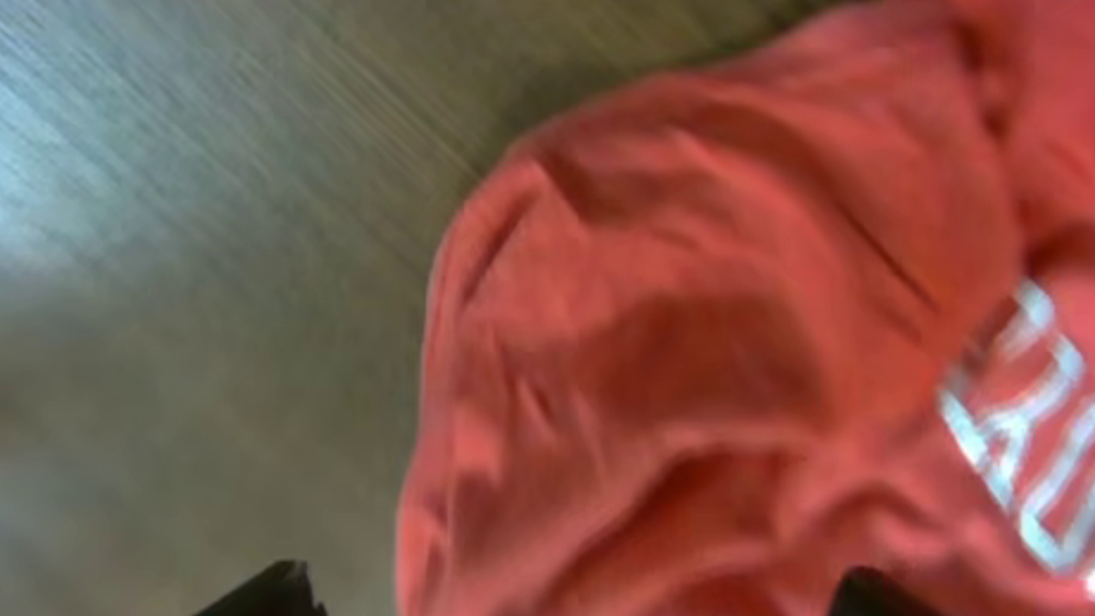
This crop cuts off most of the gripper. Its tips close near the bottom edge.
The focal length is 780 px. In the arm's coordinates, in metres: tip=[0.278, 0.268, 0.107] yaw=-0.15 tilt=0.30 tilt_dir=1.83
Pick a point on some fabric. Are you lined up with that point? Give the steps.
Fabric: pixel (889, 291)
Where the gripper would land: (623, 394)
Error right in the image ≈ 0.063 m
Error up in the image ≈ 0.028 m
Image right, in the arm's axes = (cos(yaw), sin(yaw)) = (cos(-0.15), sin(-0.15)) = (0.989, -0.149)
Image up, in the arm's axes = (-sin(yaw), cos(yaw)) = (0.149, 0.989)
Move = error right × image right + error up × image up = 0.063 × (0.989, -0.149) + 0.028 × (0.149, 0.989) = (0.066, 0.018) m
Target = tip + move = (0.278, 0.268) + (0.066, 0.018) = (0.344, 0.286) m
Length of the move = √(0.066² + 0.018²) = 0.068 m
Lined up (within 0.02 m)? 0.068 ≥ 0.02, so no
